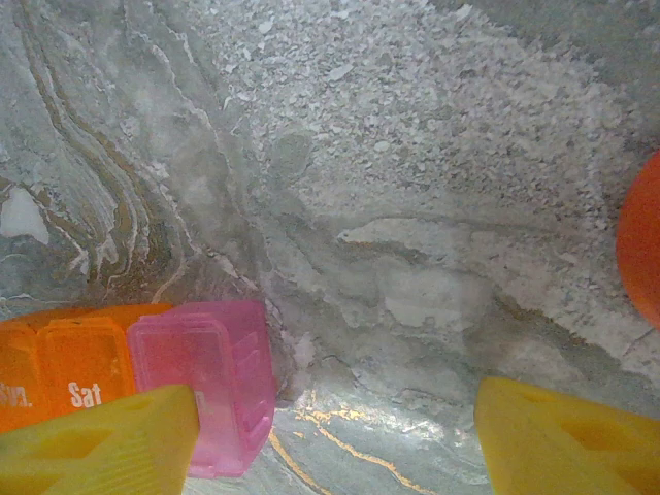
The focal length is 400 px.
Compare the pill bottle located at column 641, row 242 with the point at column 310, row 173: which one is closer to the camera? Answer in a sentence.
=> That's the pill bottle located at column 641, row 242.
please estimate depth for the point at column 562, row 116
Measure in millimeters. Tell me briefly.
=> 84 millimeters or so.
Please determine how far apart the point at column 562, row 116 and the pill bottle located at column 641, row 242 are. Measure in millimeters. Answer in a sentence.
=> They're about 30 millimeters apart.
